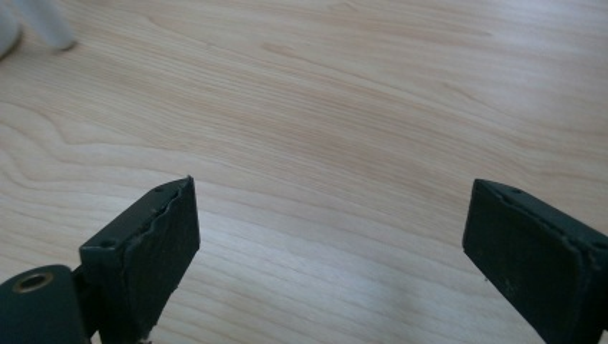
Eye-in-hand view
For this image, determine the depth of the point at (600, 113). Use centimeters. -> It's roughly 17.7 cm from the lens.
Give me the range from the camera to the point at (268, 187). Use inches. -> About 6.1 in from the camera.
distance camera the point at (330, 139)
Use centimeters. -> I'd estimate 17.0 cm.
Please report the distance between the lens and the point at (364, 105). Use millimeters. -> It's 182 mm away.
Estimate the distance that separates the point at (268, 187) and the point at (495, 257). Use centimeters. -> Looks like 10.1 cm.
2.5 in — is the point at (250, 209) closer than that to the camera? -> no
